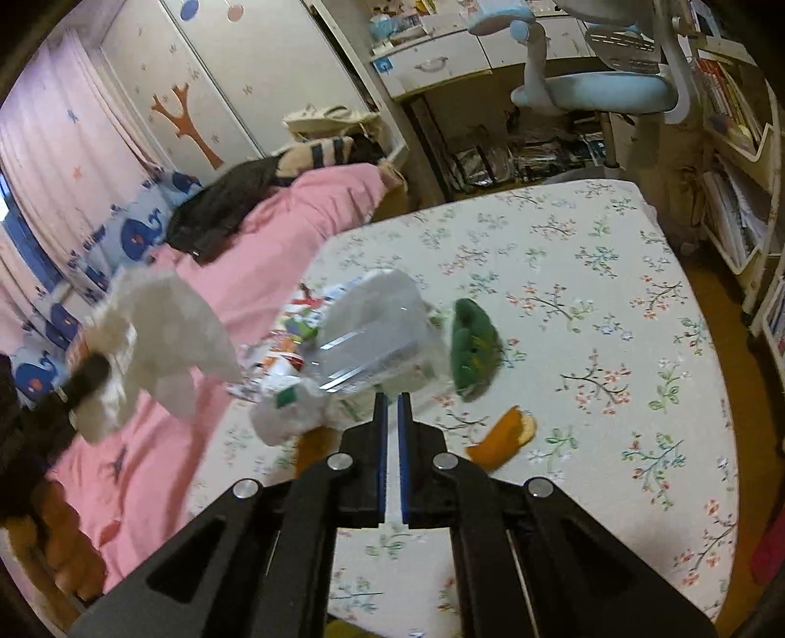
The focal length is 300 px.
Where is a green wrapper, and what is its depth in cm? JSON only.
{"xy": [473, 343], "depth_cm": 20.6}
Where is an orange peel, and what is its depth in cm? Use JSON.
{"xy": [505, 436], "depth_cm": 17.4}
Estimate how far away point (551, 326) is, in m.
0.224
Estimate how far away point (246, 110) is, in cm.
99.5
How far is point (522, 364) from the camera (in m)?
0.216
